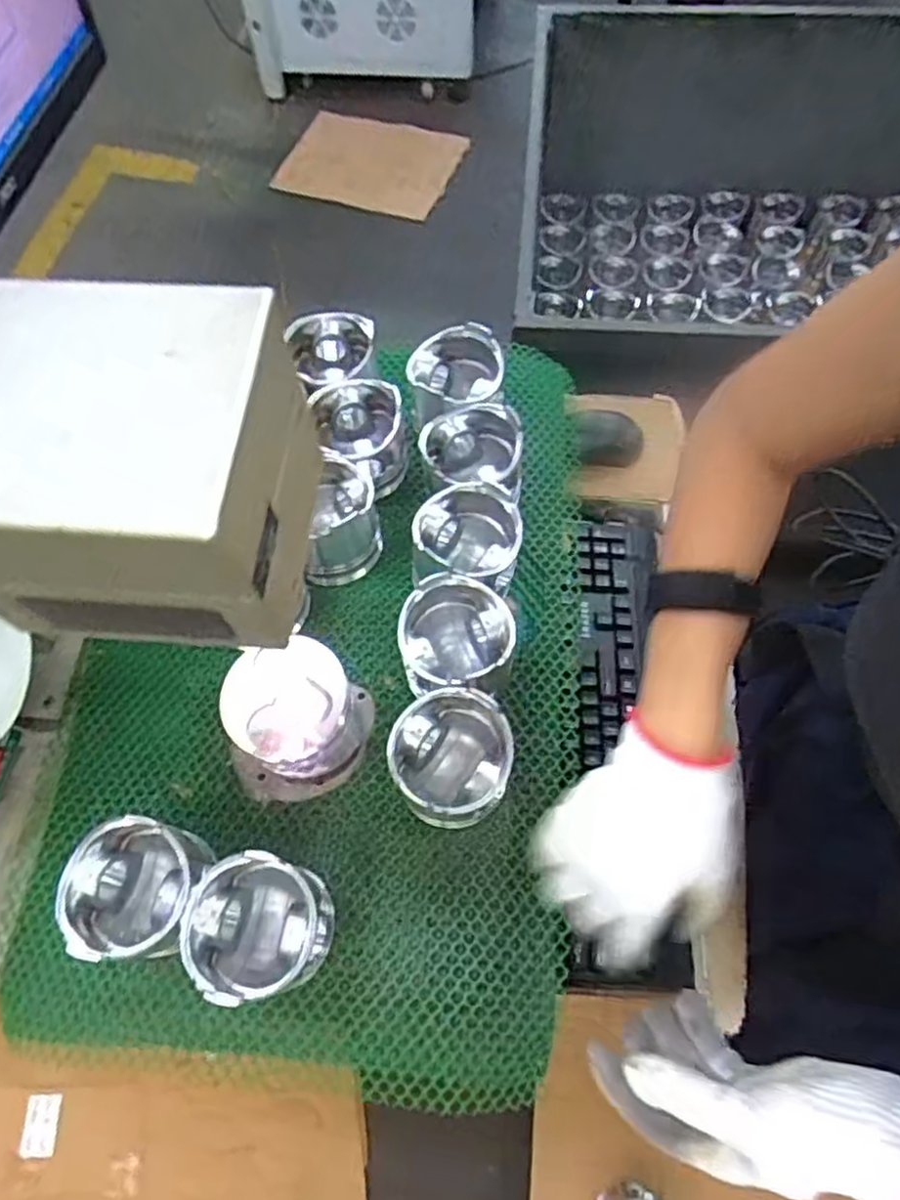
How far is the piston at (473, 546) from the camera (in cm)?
64.2
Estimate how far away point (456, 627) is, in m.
0.557
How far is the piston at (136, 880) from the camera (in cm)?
53.2
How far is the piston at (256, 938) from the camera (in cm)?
52.3
